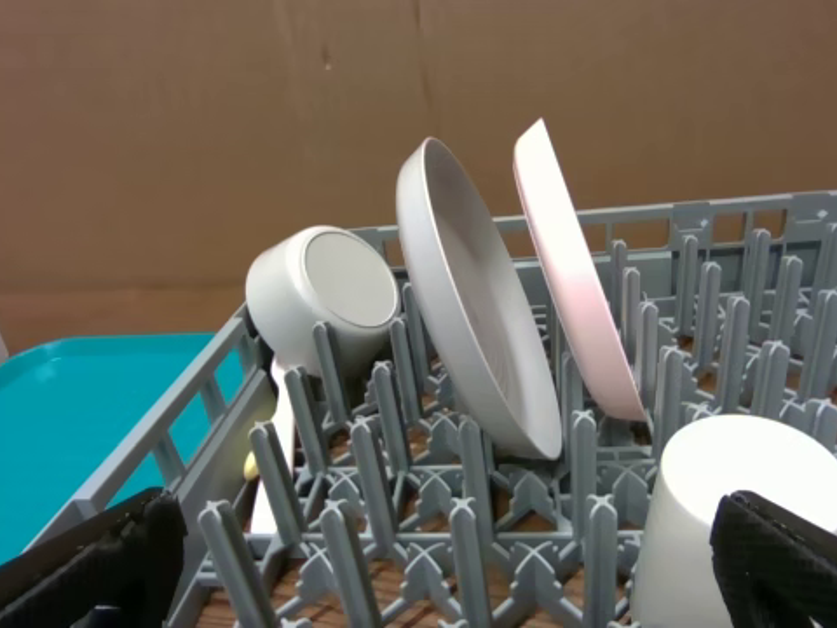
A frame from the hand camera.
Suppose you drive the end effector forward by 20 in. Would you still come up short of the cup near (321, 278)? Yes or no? No.
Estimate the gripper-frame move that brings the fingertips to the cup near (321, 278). The gripper should go 0.087 m left, 0.069 m down and 0.290 m forward.
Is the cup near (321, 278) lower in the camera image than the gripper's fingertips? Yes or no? No.
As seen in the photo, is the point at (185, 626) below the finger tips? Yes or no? Yes.
